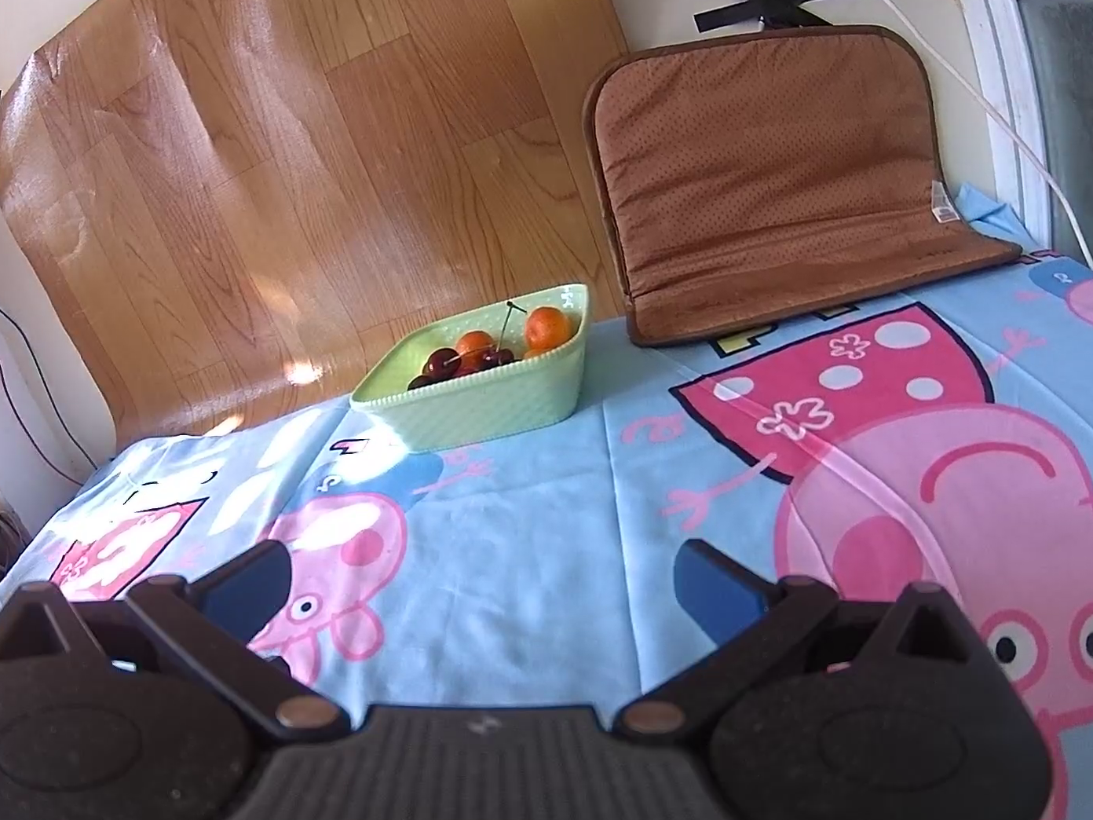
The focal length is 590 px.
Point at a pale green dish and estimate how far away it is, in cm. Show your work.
Position in the image: (522, 396)
Opposite edges: (357, 409), (584, 347)
Span in the image = √((584 - 357)² + (409 - 347)²) = 235 px
True span ≈ 15.8 cm
Depth = focal length × true span / span in the image = 590 × 15.8 / 235 = 39.7 cm
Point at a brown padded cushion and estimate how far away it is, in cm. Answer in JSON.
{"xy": [766, 173], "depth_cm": 47.4}
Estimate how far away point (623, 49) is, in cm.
44.8
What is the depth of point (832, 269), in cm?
43.0
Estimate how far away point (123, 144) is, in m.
0.530
